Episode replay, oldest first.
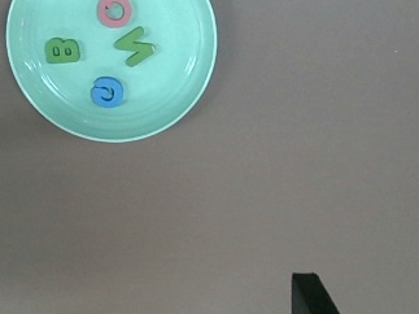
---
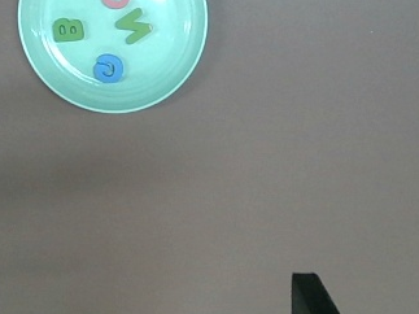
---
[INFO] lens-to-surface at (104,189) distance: 58.5cm
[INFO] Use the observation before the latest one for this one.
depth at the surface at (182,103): 49.7cm
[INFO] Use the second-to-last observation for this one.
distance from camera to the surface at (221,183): 55.1cm
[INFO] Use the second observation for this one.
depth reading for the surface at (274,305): 64.9cm
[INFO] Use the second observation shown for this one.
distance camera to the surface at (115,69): 54.1cm
